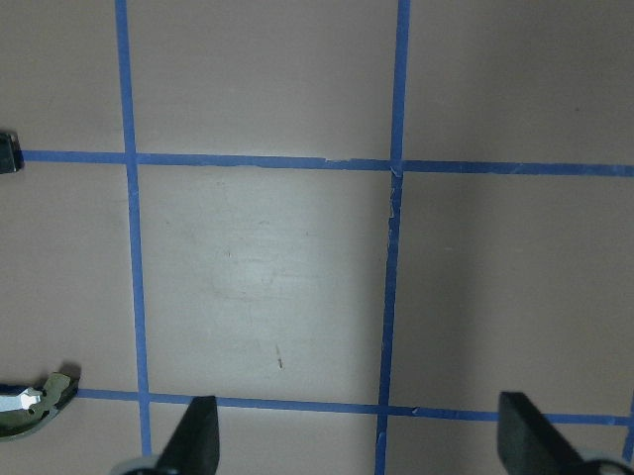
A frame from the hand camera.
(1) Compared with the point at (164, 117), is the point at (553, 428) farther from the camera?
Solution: No
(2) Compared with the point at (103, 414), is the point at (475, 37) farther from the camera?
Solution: No
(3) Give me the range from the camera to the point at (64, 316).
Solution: ~45.4 cm
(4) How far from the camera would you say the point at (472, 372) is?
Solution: ~44.2 cm
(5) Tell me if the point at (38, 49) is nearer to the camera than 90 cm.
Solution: Yes
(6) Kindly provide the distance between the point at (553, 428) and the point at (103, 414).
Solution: ~47.3 cm
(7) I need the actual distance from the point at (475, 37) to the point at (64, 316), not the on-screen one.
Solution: ~45.9 cm
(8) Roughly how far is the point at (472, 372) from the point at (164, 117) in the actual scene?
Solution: ~37.2 cm
